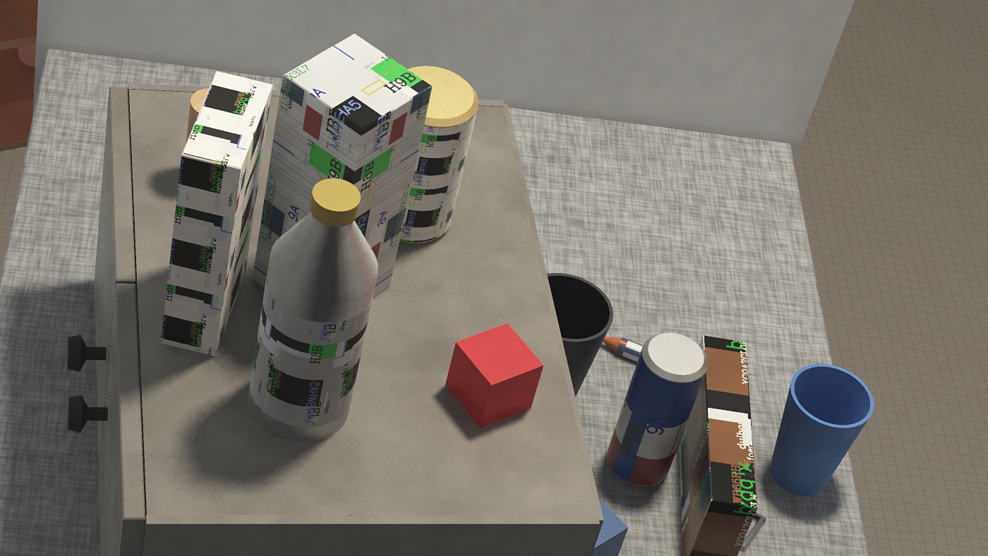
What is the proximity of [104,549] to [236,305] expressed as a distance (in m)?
0.21

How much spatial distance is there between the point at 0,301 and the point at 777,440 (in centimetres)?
65.0

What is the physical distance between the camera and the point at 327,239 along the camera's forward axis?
1316 millimetres

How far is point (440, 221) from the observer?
1.57 m

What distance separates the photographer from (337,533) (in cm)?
138.0

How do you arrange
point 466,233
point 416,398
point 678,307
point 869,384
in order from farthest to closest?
point 869,384 > point 678,307 > point 466,233 > point 416,398

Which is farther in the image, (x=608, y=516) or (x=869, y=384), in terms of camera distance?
(x=869, y=384)

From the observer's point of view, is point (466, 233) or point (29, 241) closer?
point (466, 233)

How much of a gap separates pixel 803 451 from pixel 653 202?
360 millimetres

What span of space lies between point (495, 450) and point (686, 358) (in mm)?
266

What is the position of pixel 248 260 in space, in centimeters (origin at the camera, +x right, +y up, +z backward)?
(-17.7, 1.3, -153.2)

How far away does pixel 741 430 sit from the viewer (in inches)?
66.02

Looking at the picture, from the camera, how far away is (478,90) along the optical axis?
2.04 metres

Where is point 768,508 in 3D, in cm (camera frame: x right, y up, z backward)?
(22.6, -18.9, -174.4)

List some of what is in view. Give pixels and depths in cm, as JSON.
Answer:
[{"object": "hex key", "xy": [753, 530], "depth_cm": 171.7}, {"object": "box", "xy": [348, 139], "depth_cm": 137.8}]

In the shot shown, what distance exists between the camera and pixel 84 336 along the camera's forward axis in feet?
5.71

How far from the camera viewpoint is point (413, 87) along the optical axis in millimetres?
1403

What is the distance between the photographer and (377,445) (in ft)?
4.69
